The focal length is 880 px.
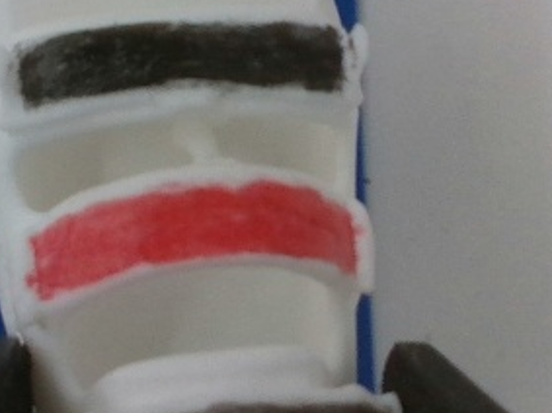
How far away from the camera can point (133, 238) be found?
0.319 ft

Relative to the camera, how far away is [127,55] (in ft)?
0.324

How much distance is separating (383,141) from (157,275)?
0.373ft

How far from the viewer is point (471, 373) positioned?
0.220 metres

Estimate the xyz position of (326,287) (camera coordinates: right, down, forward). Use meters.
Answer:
(0.006, 0.010, 0.107)

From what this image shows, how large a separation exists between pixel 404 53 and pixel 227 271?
11.3 centimetres

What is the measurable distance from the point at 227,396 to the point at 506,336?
137 millimetres

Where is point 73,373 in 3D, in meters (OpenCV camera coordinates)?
(-0.023, 0.019, 0.099)

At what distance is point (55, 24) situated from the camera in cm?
9.9

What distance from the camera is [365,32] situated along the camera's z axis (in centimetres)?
19.6

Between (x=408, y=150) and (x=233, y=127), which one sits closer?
(x=233, y=127)

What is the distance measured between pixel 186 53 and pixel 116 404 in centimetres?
4.0

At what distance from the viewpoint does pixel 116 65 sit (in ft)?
0.324

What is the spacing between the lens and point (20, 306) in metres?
0.101

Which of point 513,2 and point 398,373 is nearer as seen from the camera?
point 398,373

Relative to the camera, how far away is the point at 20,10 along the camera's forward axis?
0.325ft
